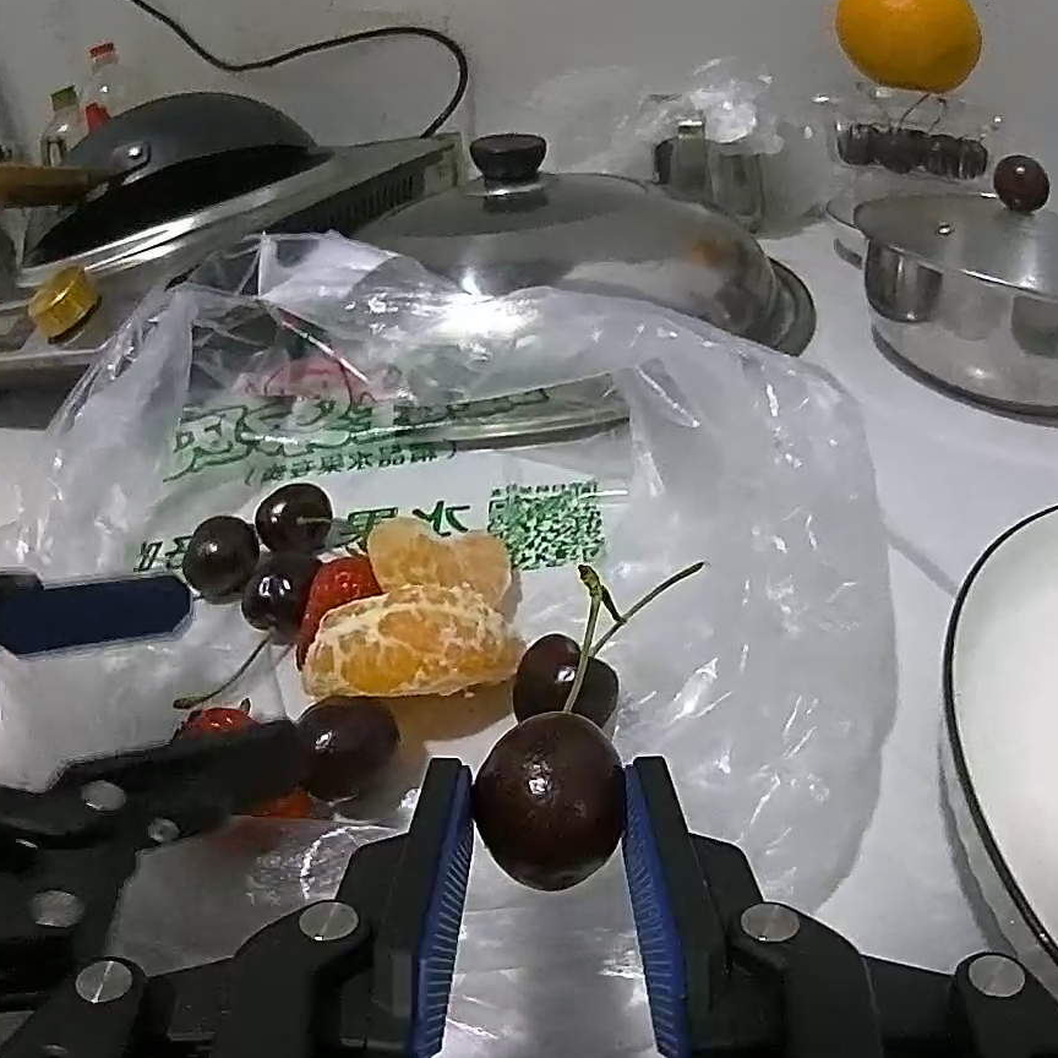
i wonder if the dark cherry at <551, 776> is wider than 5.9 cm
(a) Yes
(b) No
b
